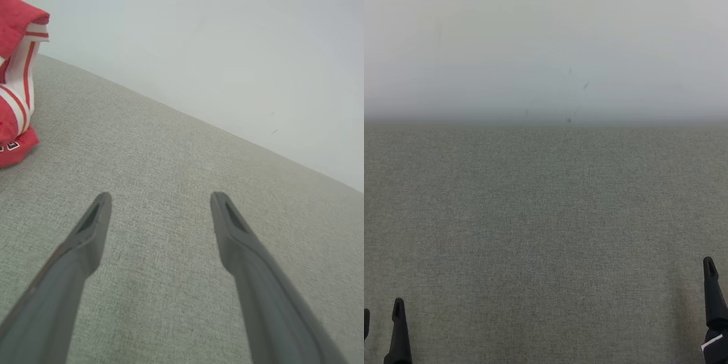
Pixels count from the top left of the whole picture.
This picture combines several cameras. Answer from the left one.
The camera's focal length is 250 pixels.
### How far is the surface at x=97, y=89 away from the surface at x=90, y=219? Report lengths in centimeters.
About 33.2 cm.

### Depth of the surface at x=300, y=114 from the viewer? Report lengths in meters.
About 0.609 m.

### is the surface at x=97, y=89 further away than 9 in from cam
Yes.

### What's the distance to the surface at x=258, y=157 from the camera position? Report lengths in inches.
About 16.1 in.

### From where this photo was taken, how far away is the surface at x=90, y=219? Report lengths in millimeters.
About 89 mm.

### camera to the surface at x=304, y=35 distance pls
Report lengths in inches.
About 20.5 in.

